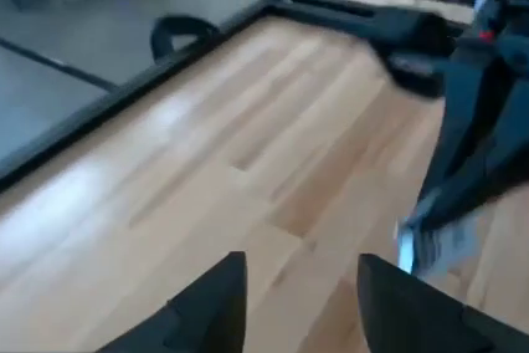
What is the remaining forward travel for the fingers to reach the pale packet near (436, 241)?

Around 7.7cm.

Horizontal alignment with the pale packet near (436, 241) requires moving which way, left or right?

Right.

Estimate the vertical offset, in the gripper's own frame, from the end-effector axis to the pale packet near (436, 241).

Down 2.6cm.

